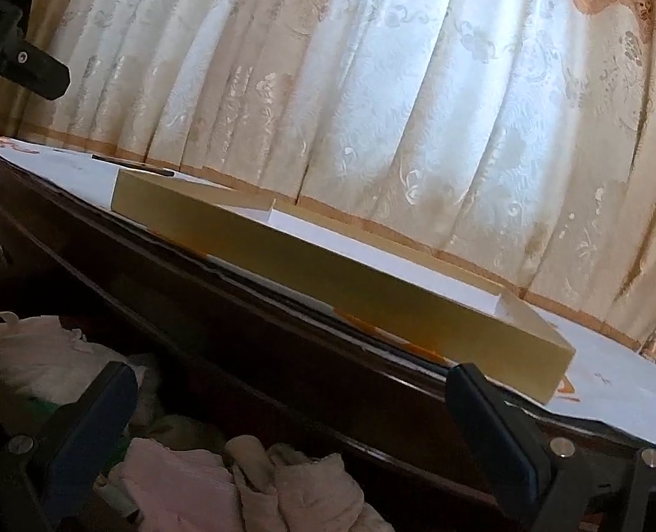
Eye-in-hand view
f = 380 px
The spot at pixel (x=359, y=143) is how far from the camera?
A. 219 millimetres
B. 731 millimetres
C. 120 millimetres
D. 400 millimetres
B
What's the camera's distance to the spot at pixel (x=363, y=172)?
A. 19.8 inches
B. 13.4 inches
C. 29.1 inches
C
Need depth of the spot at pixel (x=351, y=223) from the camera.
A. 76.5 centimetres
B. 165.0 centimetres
A
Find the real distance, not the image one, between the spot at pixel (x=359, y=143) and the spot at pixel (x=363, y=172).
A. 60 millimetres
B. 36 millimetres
A
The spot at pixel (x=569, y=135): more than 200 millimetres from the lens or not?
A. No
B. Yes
B
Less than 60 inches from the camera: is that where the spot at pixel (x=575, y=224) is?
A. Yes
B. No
A
